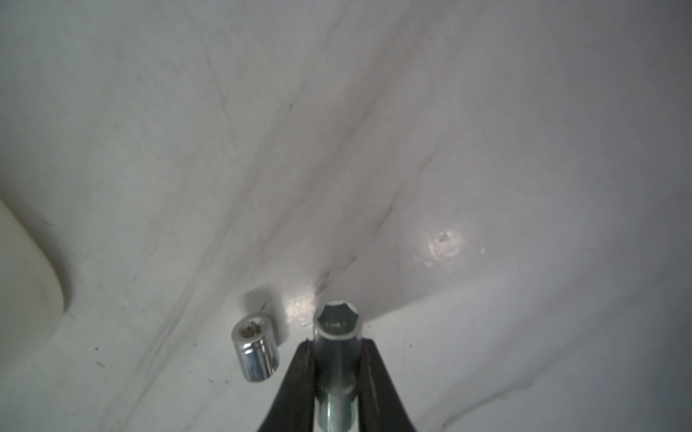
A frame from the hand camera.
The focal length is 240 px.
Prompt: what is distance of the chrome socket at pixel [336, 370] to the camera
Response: Approximately 3.1 inches.

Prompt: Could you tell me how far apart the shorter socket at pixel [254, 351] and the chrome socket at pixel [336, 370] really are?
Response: The distance is about 1.5 inches.

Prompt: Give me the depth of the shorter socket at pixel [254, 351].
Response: 3.9 inches.

